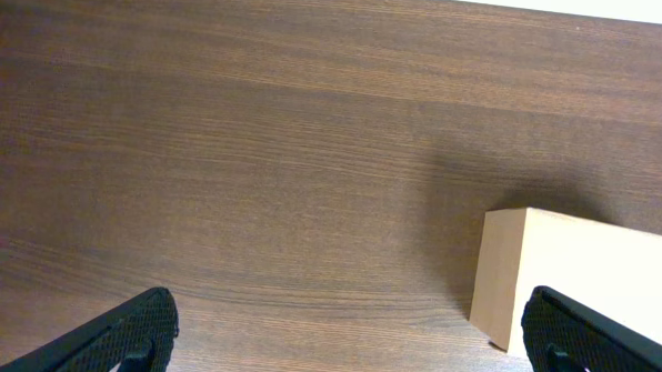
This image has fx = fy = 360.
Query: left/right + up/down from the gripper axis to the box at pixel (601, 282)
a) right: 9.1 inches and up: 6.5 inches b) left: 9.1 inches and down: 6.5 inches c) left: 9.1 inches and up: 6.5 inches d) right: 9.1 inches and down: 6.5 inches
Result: d
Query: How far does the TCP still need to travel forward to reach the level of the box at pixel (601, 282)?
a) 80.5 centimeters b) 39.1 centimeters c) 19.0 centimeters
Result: c
